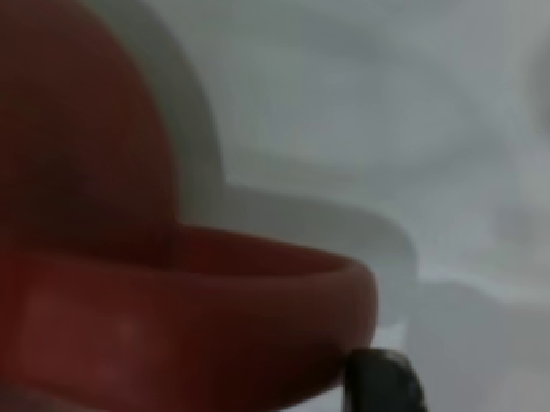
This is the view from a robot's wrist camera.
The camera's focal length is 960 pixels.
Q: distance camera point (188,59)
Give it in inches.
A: 5.9 in
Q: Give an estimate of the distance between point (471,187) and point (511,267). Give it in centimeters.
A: 1.3 cm
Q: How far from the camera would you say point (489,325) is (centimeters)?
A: 14.3 cm
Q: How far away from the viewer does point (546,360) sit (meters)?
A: 0.141 m
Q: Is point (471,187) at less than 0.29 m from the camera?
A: yes
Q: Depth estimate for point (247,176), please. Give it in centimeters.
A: 14.8 cm
